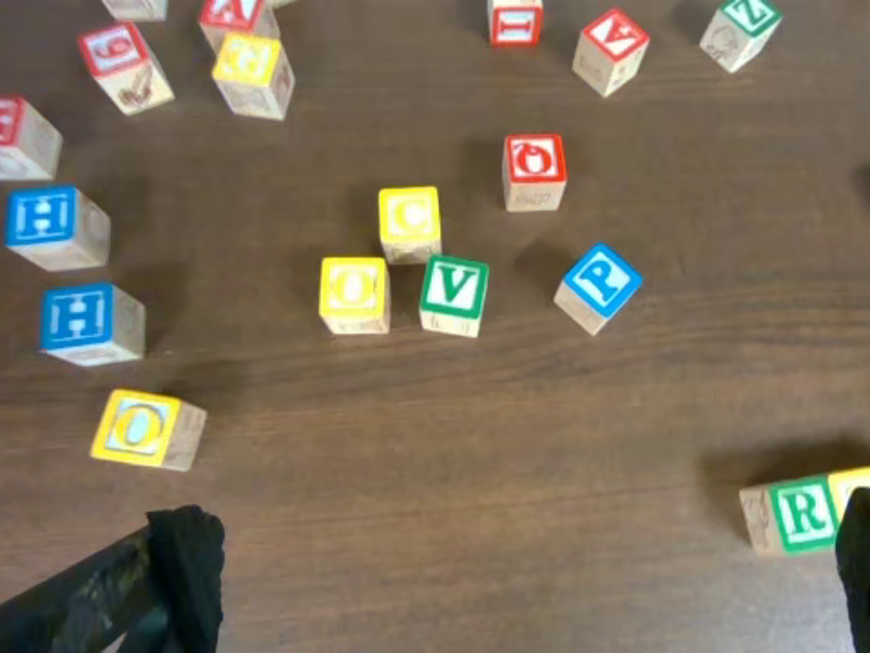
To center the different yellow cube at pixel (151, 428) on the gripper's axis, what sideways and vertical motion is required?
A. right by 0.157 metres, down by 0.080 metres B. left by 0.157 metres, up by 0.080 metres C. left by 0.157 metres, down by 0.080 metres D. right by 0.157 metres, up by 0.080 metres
C.

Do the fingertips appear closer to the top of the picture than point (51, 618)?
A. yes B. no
A.

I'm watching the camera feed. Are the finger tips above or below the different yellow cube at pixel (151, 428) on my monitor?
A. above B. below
B.

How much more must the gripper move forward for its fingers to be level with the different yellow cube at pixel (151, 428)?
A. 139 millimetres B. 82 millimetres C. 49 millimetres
A.

